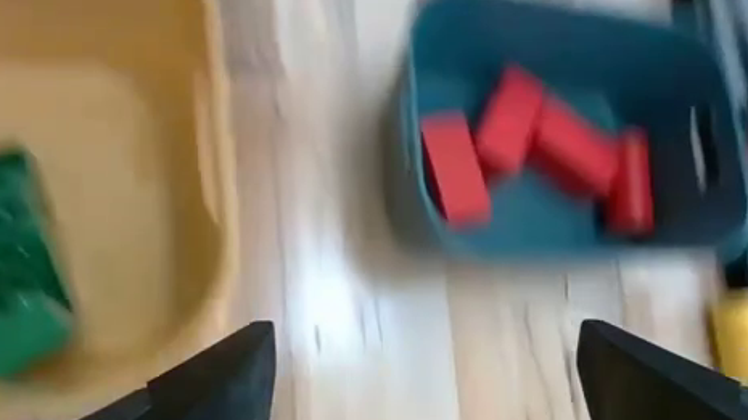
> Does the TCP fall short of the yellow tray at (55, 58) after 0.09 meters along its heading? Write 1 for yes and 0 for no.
1
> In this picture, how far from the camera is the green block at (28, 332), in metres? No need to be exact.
0.21
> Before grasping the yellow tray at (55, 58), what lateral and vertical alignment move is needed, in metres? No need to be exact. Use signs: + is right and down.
-0.18, -0.06
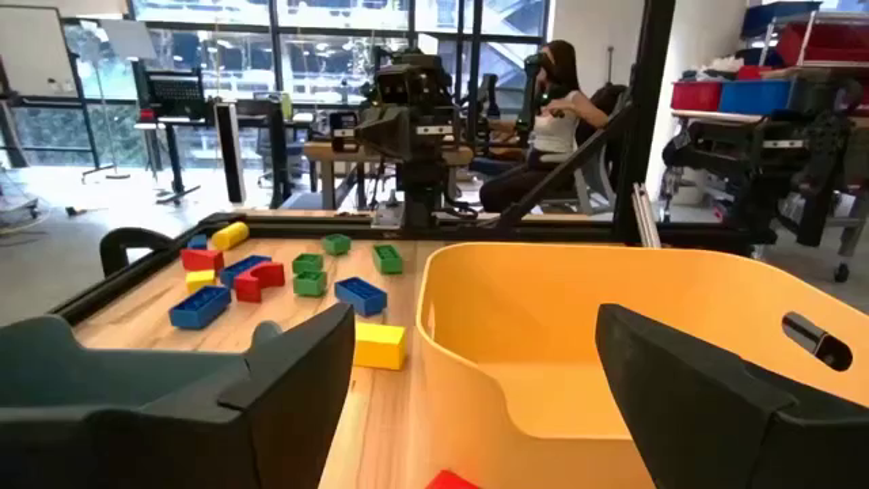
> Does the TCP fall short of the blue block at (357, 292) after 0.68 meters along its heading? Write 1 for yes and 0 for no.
0
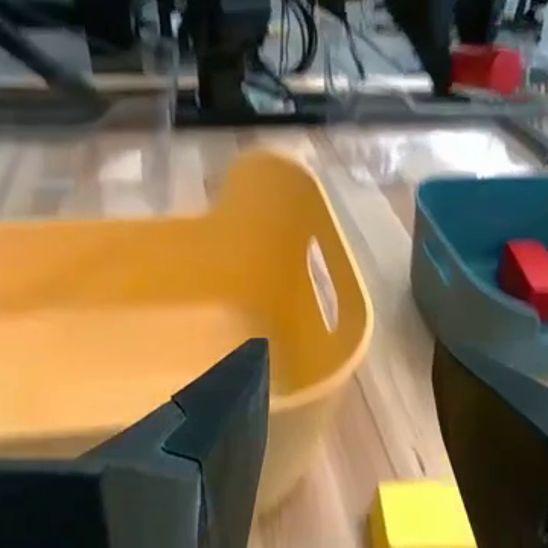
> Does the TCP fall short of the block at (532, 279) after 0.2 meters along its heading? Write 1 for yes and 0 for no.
1
